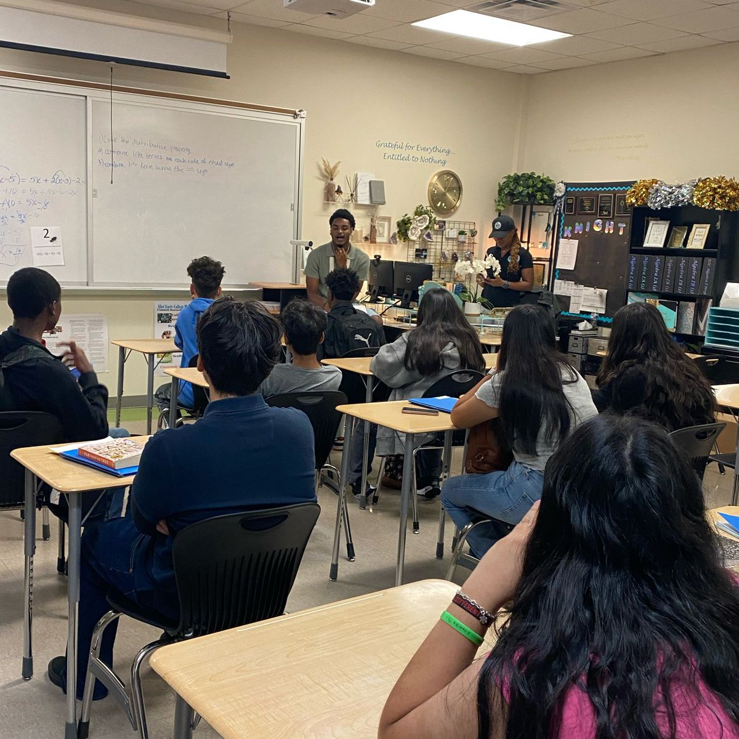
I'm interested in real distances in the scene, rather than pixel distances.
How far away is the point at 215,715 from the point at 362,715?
0.70ft

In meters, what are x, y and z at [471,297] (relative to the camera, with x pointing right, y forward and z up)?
(0.77, 6.26, 0.55)

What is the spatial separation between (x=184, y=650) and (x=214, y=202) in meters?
5.73

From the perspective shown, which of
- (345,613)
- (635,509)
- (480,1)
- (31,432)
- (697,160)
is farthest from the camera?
(697,160)

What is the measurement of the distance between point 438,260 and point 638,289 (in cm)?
195

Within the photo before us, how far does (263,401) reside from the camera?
80.0 inches

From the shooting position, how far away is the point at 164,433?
188 centimetres

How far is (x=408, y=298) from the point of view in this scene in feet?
21.3

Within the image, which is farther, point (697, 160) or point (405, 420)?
point (697, 160)

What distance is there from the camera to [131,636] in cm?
286

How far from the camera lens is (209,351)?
6.73 feet

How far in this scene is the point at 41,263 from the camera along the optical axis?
6012 mm

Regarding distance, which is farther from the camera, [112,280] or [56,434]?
[112,280]

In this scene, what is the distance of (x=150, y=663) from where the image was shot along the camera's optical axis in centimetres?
133

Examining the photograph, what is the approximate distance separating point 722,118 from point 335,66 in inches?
128

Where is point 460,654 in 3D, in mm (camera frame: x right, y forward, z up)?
(113, 1021, -351)

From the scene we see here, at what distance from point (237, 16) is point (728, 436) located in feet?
15.6

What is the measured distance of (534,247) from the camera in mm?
8422

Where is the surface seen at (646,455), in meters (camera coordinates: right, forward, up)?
(0.30, 0.91, -0.09)

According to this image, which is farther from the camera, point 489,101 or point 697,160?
point 489,101

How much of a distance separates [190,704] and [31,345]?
1961 millimetres

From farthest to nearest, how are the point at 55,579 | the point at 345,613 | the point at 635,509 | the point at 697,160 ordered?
1. the point at 697,160
2. the point at 55,579
3. the point at 345,613
4. the point at 635,509

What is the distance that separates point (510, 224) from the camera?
6953mm
